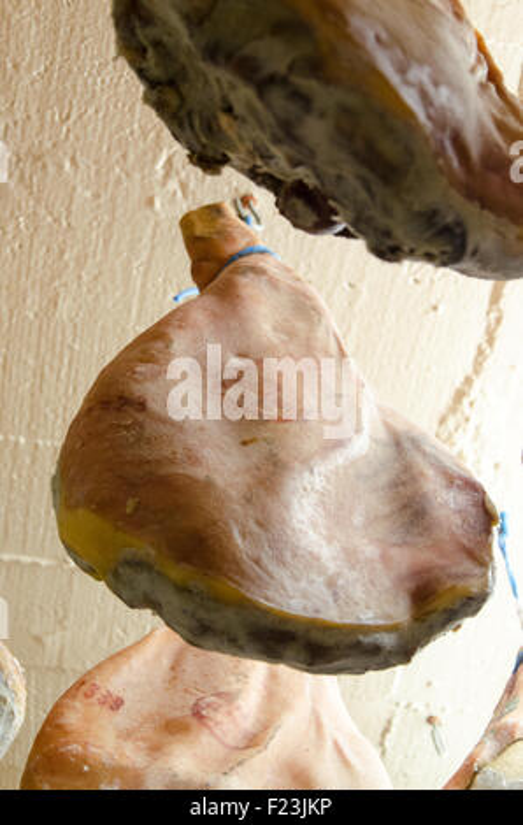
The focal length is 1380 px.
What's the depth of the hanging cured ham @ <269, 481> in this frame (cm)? 109.4 centimeters
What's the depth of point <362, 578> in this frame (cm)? 106.6 centimeters
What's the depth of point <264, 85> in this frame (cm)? 91.6 centimeters
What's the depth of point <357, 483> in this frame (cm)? 115.8 centimeters
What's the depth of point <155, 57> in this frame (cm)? 104.6 centimeters
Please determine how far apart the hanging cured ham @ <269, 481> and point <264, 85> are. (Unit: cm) 32.5 centimeters
